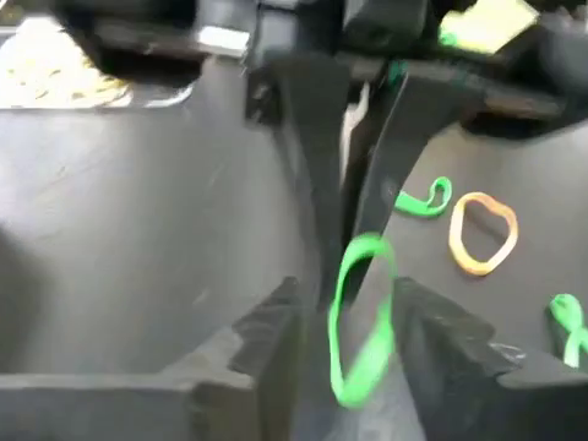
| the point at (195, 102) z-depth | 409 mm. |
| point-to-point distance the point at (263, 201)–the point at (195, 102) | 152 mm. |
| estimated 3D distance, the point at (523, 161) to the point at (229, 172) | 263 mm. |
